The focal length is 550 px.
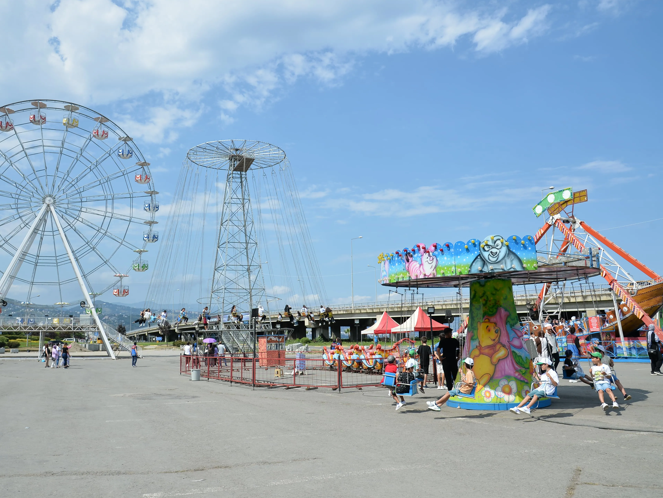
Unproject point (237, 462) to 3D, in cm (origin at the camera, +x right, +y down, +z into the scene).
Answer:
(-131, 297, 766)

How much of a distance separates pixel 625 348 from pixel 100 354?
148 feet

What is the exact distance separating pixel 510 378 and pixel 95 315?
39.1m

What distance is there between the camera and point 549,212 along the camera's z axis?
1289 inches

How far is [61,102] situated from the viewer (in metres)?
38.8

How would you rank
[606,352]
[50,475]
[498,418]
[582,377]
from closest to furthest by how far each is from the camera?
[50,475] < [498,418] < [582,377] < [606,352]

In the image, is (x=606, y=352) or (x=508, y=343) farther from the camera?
(x=606, y=352)

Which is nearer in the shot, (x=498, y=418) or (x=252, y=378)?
(x=498, y=418)

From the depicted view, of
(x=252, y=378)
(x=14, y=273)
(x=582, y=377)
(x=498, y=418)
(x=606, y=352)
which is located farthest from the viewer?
(x=14, y=273)

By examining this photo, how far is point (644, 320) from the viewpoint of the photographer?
96.8 ft

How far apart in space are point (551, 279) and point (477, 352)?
14.3 ft

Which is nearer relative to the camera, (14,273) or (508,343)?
(508,343)

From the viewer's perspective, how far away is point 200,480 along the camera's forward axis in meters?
6.66

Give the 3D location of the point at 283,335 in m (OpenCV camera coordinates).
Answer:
(-3.01, 5.33, 34.11)

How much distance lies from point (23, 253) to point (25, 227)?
199 cm

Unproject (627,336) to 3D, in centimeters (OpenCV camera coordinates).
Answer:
(1946, 578, 3791)

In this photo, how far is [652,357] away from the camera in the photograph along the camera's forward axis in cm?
1995

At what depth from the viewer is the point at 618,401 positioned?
43.4ft

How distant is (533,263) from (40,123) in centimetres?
3759

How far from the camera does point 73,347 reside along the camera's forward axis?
64.1m

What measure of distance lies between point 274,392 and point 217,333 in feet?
66.1

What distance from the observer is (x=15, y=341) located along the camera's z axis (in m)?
75.7

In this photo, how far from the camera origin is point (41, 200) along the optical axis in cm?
4078
